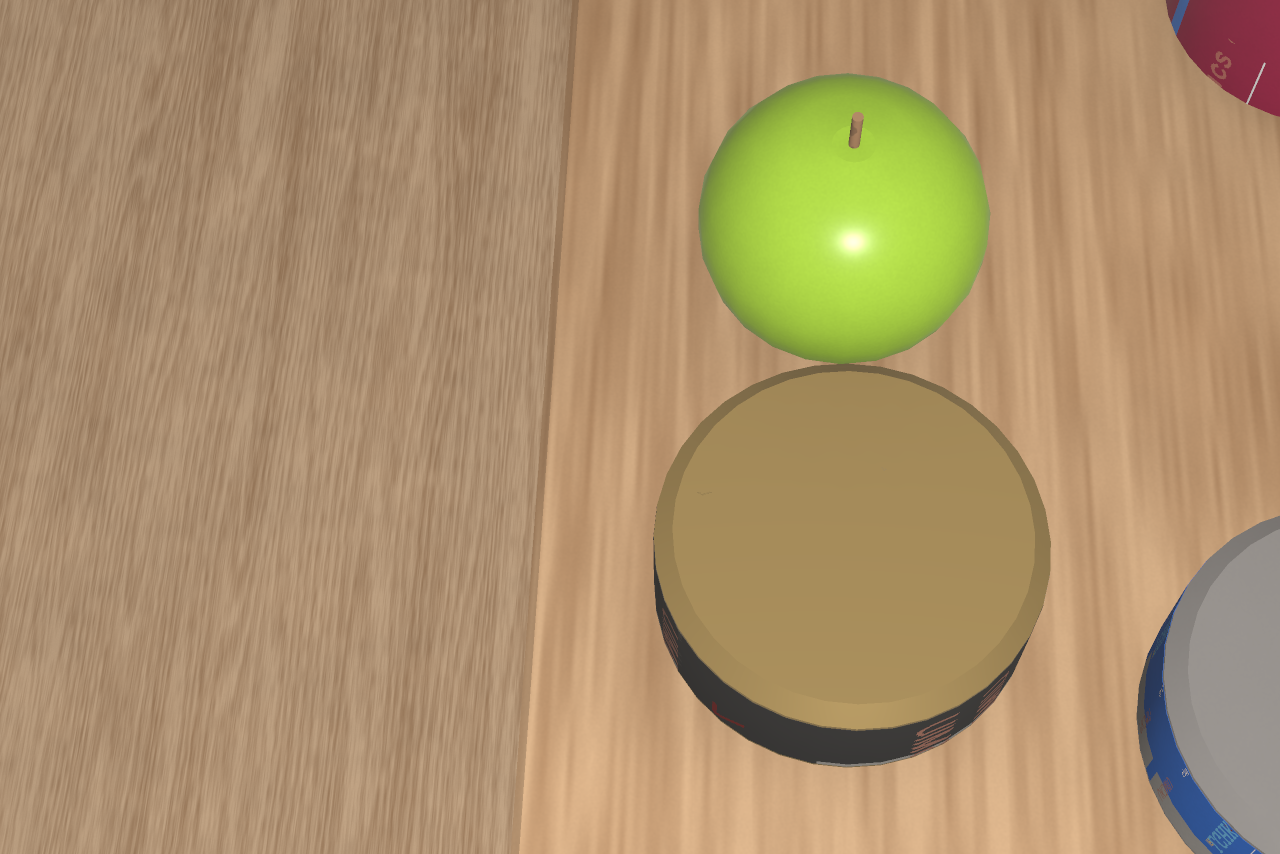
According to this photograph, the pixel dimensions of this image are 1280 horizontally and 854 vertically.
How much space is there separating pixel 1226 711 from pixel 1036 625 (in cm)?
5.6

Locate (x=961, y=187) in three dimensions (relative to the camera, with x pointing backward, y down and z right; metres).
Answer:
(-0.442, -0.053, 0.071)

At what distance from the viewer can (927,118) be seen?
445mm

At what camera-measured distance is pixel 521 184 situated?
142.7 cm

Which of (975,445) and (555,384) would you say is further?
(555,384)

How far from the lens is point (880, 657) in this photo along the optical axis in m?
0.412

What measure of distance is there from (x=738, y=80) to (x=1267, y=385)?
0.154 metres

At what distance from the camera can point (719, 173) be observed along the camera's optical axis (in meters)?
0.451

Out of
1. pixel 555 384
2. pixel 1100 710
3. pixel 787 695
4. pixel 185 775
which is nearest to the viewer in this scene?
pixel 787 695

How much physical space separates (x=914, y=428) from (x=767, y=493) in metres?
0.036

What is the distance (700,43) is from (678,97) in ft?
0.060

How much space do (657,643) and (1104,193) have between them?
164 mm

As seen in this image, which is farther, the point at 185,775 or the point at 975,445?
the point at 185,775

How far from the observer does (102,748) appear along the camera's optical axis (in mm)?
1245

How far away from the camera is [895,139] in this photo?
438mm

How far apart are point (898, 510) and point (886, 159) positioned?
0.077 m

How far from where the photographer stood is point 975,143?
0.510 metres

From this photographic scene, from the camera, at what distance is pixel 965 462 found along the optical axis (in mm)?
432

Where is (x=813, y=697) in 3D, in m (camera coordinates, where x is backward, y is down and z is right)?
(-0.408, 0.055, 0.035)

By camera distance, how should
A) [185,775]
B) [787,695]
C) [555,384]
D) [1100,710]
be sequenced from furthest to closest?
[185,775]
[555,384]
[1100,710]
[787,695]

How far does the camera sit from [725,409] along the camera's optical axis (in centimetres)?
44.0

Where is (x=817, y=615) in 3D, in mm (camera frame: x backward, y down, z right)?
(-416, 39, 37)
